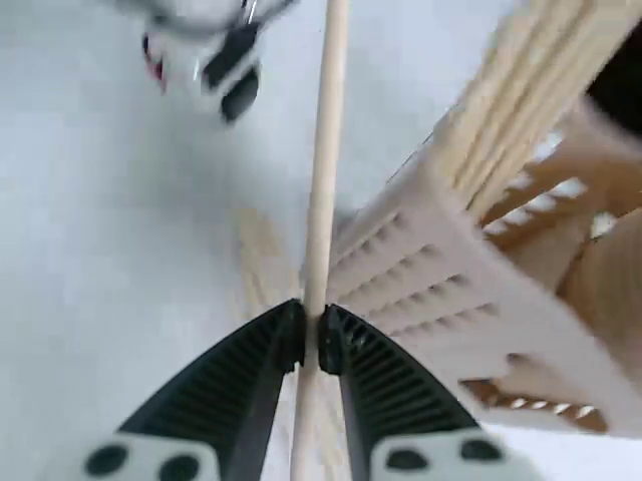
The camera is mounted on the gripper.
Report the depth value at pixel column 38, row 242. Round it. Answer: 26 centimeters.
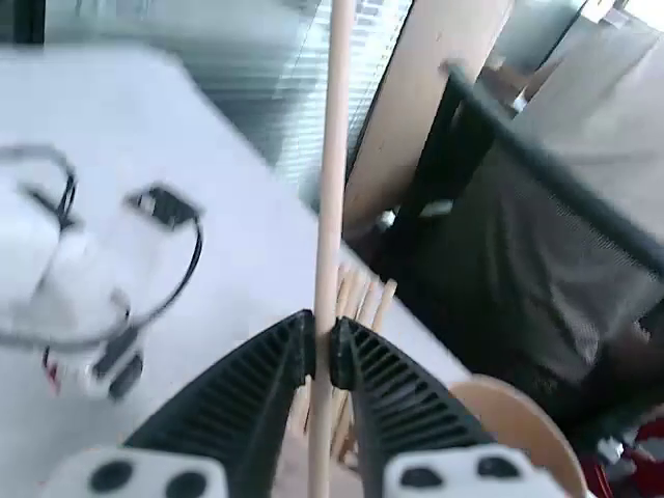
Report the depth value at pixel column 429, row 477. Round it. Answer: 7 centimeters.
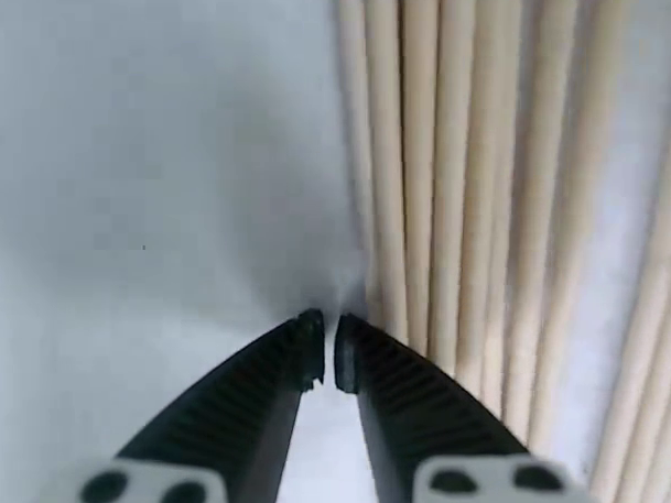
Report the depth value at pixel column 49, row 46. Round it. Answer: 10 centimeters.
